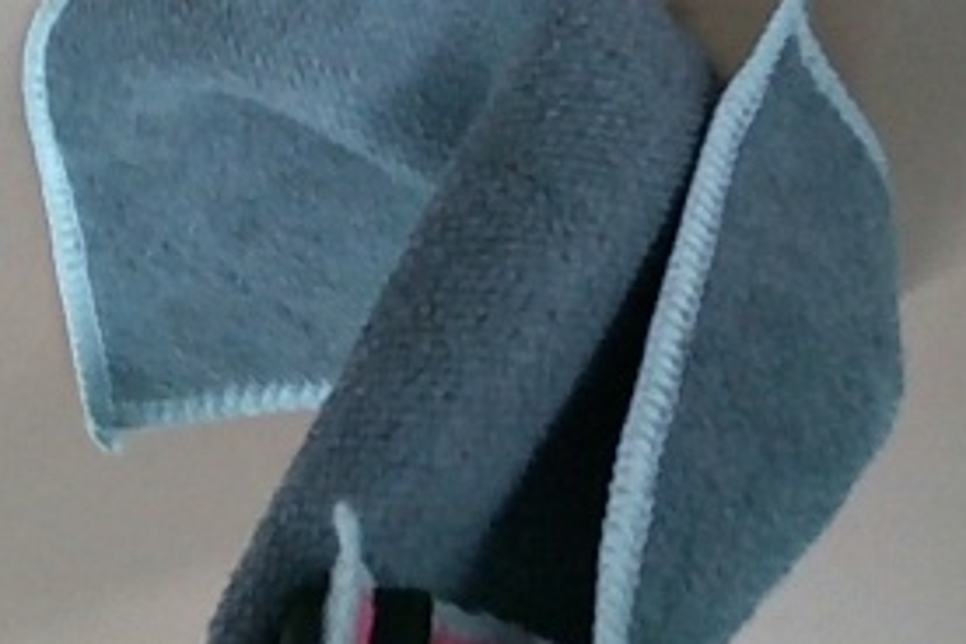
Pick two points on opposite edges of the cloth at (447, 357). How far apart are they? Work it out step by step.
True span ≈ 16.1 cm
Opposite edges: (100, 440), (894, 251)
Apparent span = √((894 − 100)² + (440 − 251)²) = 816 px
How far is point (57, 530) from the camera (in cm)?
29.5
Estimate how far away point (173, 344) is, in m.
0.264
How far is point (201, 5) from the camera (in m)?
0.236
